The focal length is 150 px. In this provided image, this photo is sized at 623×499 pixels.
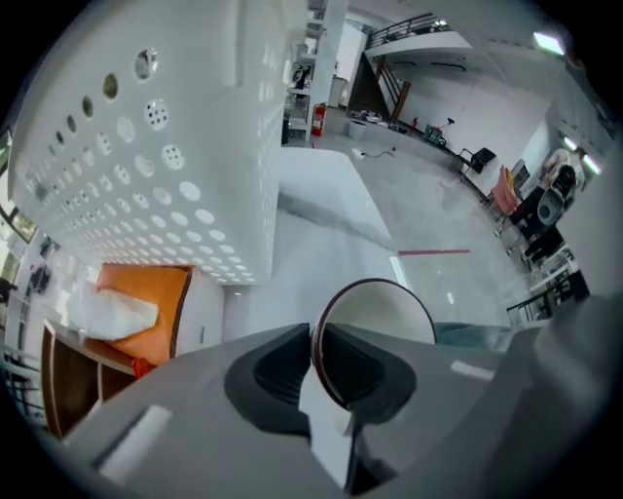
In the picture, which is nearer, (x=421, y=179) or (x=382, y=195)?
(x=382, y=195)

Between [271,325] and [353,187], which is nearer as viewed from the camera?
[271,325]

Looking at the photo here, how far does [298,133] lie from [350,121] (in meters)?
0.85

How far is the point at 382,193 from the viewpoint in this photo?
121.4 centimetres

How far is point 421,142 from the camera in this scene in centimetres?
200.1

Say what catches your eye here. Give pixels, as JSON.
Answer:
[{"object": "basket", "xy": [161, 146]}, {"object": "white wad", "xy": [111, 308]}, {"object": "white worktop", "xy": [326, 219]}]

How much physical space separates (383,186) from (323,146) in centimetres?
92.5

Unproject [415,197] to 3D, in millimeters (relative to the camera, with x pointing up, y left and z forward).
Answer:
(576, -1041, 1302)

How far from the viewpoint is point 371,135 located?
6.494ft

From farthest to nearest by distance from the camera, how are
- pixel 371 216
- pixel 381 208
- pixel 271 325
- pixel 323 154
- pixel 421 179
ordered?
pixel 421 179 → pixel 381 208 → pixel 323 154 → pixel 371 216 → pixel 271 325

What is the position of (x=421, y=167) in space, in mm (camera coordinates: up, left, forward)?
(1399, -1734, 1894)

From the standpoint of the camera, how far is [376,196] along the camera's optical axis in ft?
3.83

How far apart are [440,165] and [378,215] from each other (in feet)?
12.27

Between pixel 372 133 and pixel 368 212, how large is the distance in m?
2.64

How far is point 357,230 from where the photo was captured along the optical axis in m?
0.27

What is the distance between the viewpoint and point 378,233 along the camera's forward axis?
0.882 feet

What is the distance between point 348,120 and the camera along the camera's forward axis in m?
1.81

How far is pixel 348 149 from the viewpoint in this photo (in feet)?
5.40
